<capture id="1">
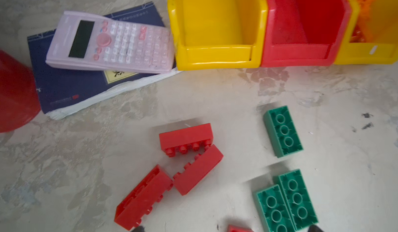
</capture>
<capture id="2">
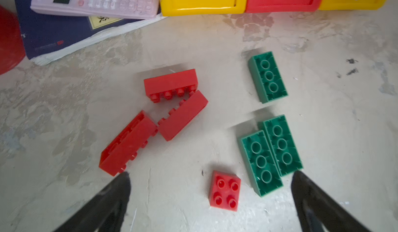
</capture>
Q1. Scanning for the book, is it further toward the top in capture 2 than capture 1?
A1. yes

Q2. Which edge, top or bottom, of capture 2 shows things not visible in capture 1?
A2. bottom

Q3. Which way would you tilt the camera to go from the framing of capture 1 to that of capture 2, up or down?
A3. down

